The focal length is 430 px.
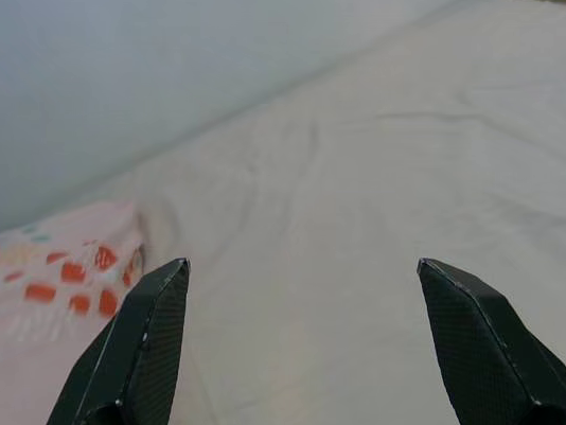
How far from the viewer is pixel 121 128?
2.864 ft

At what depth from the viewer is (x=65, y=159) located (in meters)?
0.86

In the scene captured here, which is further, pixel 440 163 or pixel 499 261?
pixel 440 163

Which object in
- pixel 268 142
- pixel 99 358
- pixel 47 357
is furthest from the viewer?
pixel 268 142

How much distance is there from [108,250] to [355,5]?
2.375 ft

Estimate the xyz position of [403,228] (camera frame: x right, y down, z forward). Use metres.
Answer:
(0.142, 0.019, 0.514)

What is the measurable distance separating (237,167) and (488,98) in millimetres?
415

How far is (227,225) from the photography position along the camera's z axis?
2.052 feet

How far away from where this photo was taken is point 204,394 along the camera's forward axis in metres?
0.43

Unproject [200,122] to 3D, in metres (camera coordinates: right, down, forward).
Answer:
(-0.179, -0.195, 0.923)

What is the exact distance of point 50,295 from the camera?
17.67 inches

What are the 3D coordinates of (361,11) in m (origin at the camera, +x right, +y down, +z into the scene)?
(0.169, -0.433, 0.928)

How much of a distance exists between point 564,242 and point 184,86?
71.7 cm

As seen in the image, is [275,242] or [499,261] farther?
[275,242]

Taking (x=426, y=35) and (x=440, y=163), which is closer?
(x=440, y=163)

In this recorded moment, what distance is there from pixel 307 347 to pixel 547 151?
38.7cm

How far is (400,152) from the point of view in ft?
2.08

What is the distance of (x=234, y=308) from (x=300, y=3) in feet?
2.17

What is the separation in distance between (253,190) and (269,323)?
10.28 inches

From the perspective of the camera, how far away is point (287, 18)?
882 millimetres

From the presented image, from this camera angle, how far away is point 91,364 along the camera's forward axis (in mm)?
71

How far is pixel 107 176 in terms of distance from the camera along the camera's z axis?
0.90 m

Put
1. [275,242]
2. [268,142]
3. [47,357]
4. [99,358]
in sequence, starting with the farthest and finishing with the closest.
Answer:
[268,142]
[275,242]
[47,357]
[99,358]
